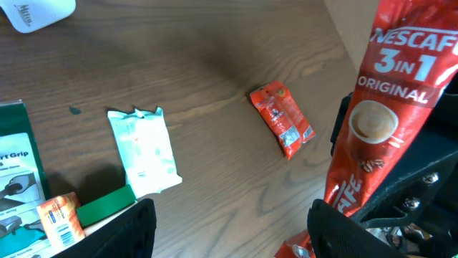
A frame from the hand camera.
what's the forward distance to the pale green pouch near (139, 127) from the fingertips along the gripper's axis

9.5 inches.

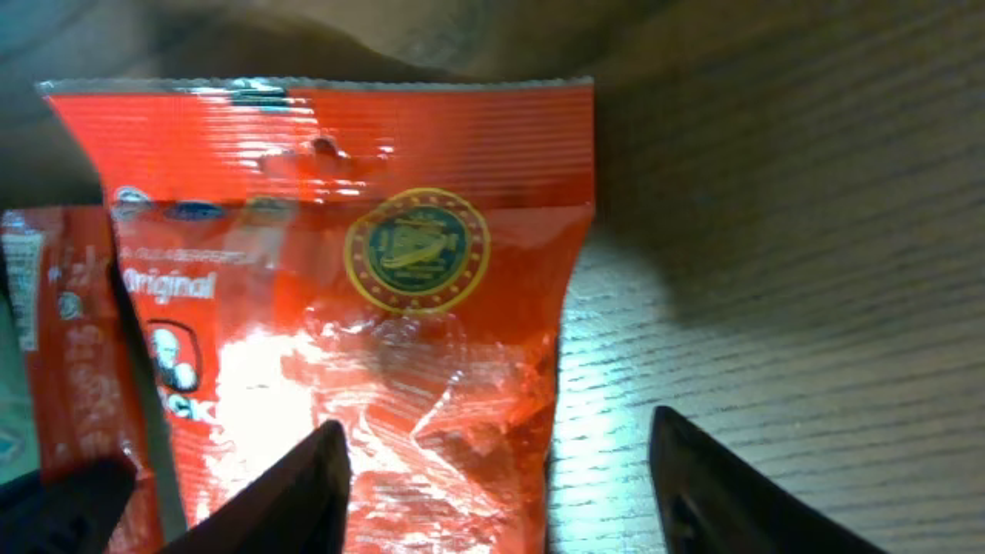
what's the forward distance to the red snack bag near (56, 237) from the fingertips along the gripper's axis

2.2 inches.

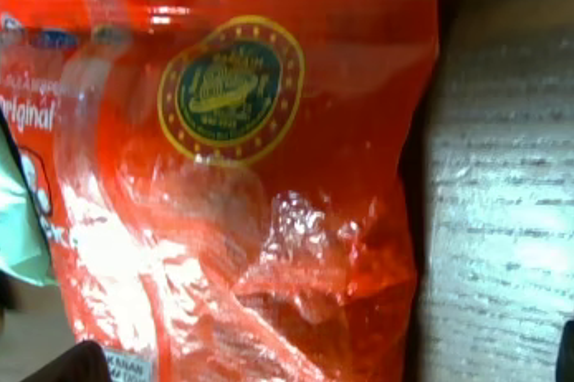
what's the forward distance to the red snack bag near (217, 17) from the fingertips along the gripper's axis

1.3 inches.

